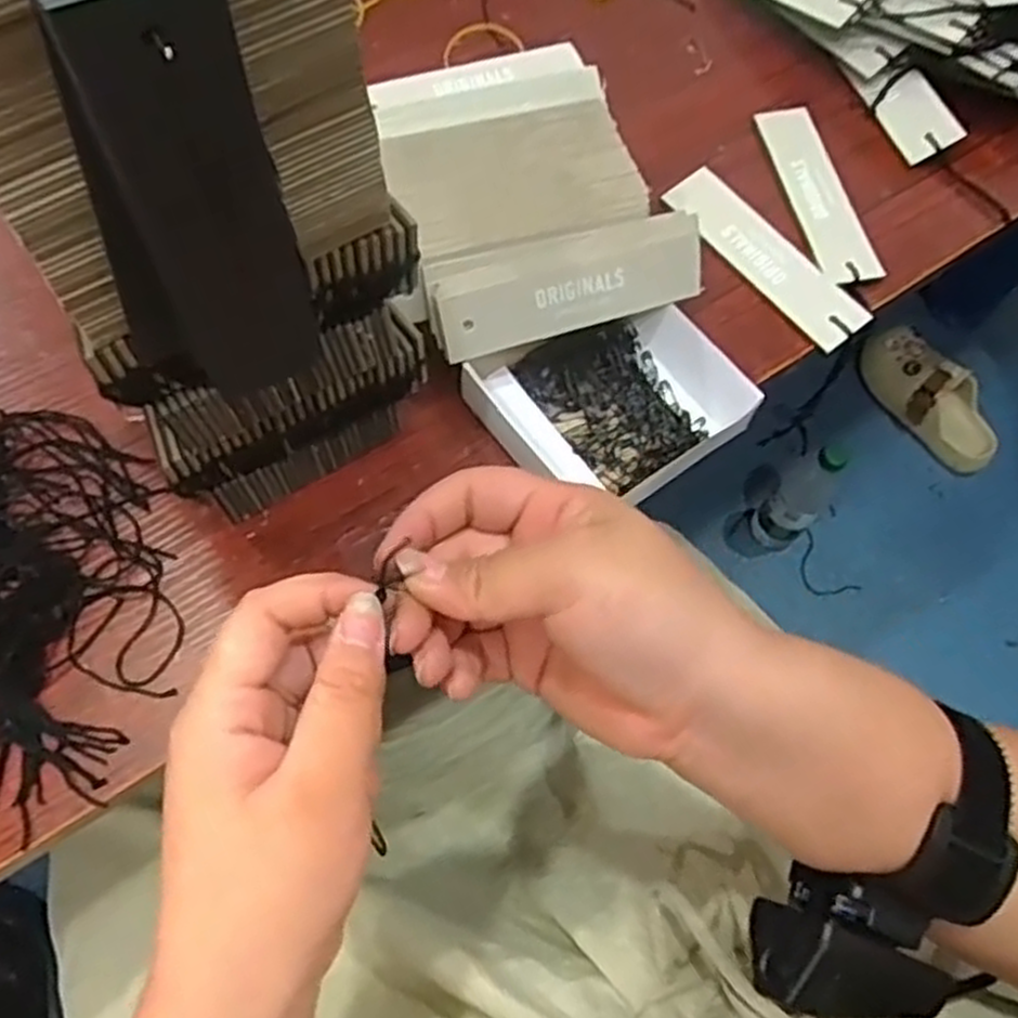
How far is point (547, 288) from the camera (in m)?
0.394
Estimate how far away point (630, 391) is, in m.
0.394
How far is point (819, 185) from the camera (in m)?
0.479
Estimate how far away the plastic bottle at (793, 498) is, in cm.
107.6
